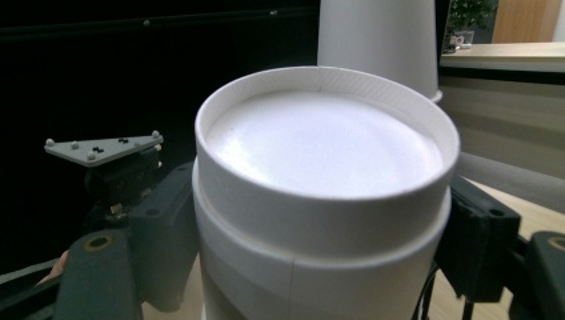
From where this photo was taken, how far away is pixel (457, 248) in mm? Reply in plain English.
77 mm or so.
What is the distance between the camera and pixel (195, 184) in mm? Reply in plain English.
Roughly 72 mm from the viewpoint.
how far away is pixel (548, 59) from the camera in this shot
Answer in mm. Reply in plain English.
It's 1123 mm away.
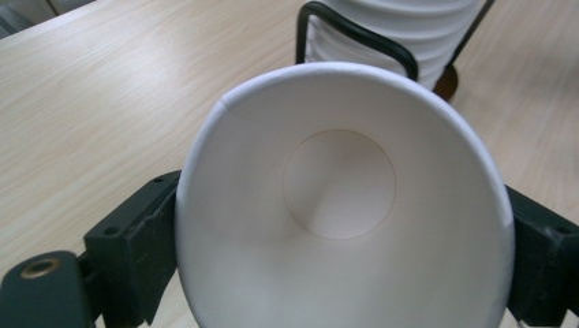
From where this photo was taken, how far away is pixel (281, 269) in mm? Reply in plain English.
98 mm or so.
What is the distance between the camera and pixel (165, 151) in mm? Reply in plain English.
Roughly 244 mm from the viewpoint.
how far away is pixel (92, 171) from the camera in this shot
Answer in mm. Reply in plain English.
It's 230 mm away.
